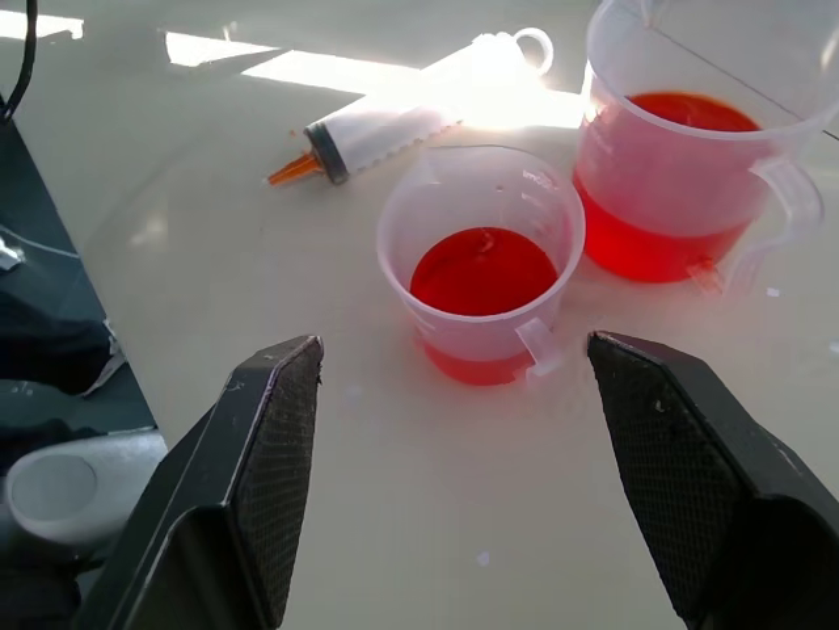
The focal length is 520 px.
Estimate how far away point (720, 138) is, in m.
0.172
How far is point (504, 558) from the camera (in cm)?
21.6
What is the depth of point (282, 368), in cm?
7.7
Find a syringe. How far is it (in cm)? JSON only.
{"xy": [383, 124], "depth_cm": 31.2}
